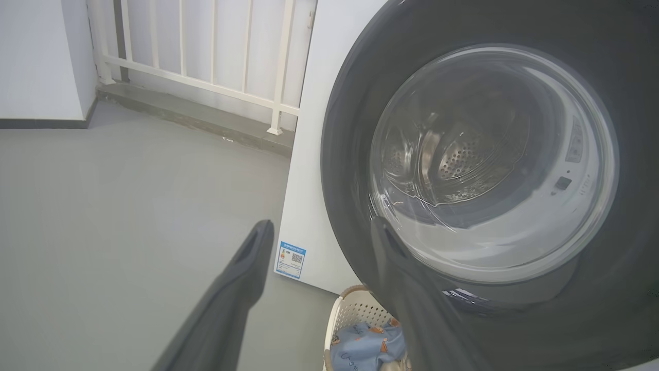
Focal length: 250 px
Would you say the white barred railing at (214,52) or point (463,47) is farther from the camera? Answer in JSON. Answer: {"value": "white barred railing at (214,52)"}
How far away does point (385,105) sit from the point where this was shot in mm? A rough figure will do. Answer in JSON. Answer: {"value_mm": 411}
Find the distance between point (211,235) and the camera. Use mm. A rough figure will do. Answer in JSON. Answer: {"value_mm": 701}
